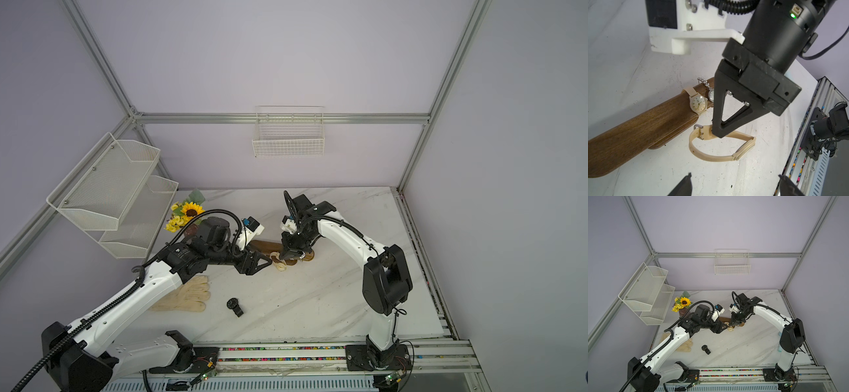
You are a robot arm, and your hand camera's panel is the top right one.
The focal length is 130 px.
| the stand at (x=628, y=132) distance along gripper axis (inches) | 4 |
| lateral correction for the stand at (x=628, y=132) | left |
